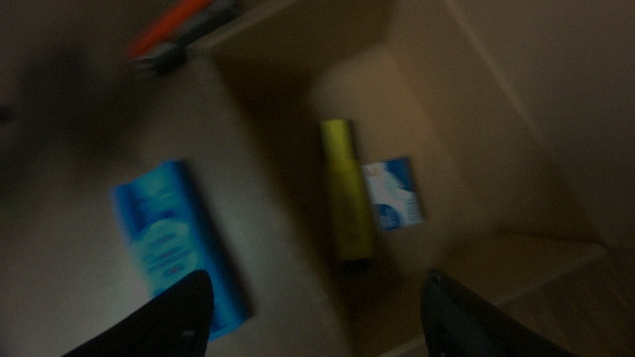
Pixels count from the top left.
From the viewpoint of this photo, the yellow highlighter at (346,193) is 24.2 centimetres away.
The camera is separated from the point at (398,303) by 20.9 centimetres.
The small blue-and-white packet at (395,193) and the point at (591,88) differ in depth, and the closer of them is the point at (591,88).
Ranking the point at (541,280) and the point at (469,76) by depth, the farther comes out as the point at (469,76).
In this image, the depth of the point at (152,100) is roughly 28.3 centimetres.
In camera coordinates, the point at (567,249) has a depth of 16.0 centimetres.
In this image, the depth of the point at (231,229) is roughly 26.4 centimetres.
